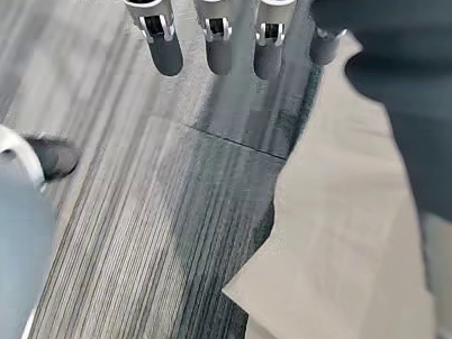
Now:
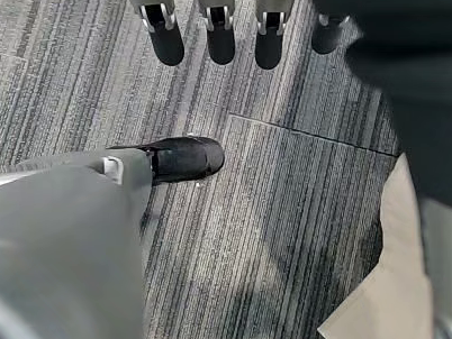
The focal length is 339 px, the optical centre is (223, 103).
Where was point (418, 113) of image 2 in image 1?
on the gripper
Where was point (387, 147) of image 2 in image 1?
[280, 152]
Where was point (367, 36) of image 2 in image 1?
on the gripper
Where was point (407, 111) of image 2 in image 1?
on the gripper
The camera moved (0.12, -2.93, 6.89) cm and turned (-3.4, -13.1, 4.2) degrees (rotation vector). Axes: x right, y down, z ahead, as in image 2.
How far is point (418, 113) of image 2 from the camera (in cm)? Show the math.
Match in image 1: it moves with the camera, so can't triangulate
Estimated depth ≈ 5.9 cm
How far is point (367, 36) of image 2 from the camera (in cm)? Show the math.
Match in image 1: it moves with the camera, so can't triangulate
Estimated depth ≈ 6.3 cm
